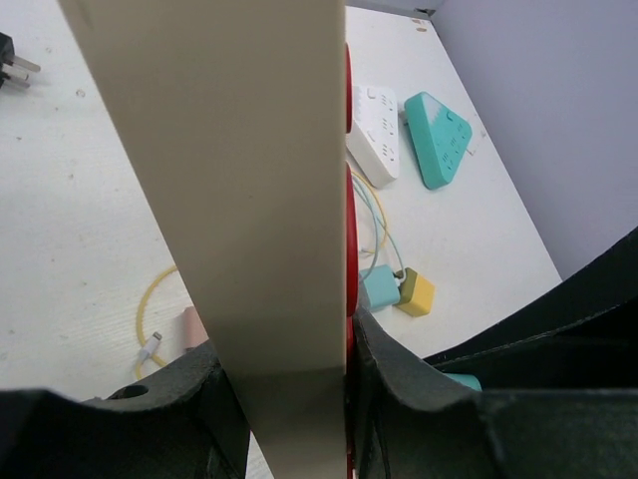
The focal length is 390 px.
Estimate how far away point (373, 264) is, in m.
0.426
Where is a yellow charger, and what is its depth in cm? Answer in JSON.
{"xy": [417, 289], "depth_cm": 43.8}
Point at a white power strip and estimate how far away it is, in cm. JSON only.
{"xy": [373, 139], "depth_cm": 46.7}
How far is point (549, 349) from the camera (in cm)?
12.9
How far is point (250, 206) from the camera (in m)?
0.062
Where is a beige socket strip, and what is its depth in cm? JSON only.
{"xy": [222, 92], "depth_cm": 5.1}
